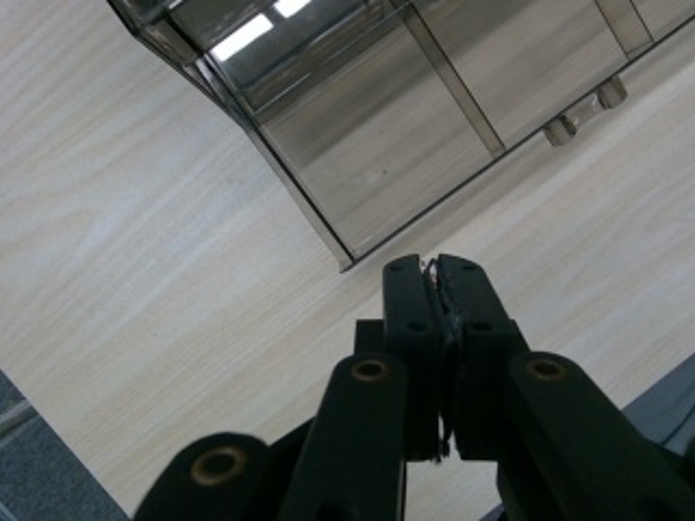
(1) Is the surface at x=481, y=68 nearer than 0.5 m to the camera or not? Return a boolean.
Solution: true
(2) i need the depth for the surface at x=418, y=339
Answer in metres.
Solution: 0.078 m
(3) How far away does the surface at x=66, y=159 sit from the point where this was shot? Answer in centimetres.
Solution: 23.4 cm
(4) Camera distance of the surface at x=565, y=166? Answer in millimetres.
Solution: 224 mm
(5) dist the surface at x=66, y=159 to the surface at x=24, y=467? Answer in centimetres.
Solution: 87.8 cm
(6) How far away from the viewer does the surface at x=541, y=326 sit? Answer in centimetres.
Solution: 22.8 cm
